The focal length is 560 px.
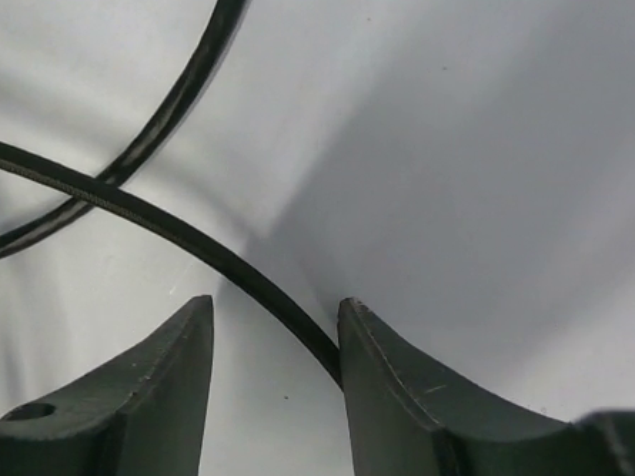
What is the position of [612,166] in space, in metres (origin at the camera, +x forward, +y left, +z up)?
(0.135, -0.069, 0.017)

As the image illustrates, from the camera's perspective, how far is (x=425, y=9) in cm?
13.2

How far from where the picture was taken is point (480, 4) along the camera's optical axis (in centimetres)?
13.0

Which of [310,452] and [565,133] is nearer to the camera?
[565,133]

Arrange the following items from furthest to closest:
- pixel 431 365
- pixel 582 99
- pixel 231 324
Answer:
1. pixel 231 324
2. pixel 582 99
3. pixel 431 365

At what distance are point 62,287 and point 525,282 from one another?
13.2 centimetres

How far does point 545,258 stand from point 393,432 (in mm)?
82

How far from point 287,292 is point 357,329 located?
41mm

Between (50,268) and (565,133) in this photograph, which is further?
(50,268)

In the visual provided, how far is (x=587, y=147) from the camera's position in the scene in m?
0.135

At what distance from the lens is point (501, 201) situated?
0.460 feet

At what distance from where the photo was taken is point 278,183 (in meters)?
0.147

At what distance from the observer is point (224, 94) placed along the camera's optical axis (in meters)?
0.143

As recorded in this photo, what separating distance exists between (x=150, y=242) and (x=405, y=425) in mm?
106

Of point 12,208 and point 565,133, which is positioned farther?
point 12,208

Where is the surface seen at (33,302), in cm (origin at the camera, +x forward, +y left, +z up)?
(16.7, 8.8, -2.0)

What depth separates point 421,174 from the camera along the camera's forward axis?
0.463 ft

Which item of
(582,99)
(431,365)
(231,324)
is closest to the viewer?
(431,365)

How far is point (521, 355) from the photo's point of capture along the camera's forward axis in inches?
5.85

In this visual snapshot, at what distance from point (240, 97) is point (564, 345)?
105 mm

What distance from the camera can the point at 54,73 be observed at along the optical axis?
0.485 ft

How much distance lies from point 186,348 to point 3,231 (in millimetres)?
92

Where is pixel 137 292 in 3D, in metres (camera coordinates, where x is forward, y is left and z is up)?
(0.161, 0.053, -0.016)
